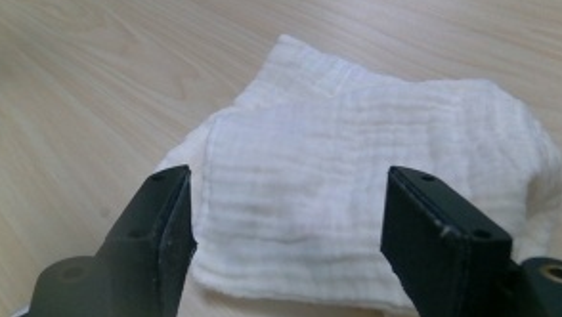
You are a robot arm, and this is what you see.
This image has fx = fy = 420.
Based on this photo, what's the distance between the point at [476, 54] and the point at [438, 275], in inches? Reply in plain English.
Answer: A straight line from the point at [476, 54] to the point at [438, 275] would be 9in long.
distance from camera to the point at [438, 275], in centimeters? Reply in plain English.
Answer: In this image, the depth of the point at [438, 275] is roughly 8cm.
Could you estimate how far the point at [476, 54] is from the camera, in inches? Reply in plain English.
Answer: The point at [476, 54] appears at a camera distance of 11in.
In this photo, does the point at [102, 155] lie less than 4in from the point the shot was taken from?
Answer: no
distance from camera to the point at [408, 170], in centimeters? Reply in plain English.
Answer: In camera coordinates, the point at [408, 170] has a depth of 10cm.
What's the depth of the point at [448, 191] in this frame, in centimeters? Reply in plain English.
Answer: The camera sees the point at [448, 191] at a depth of 9cm.
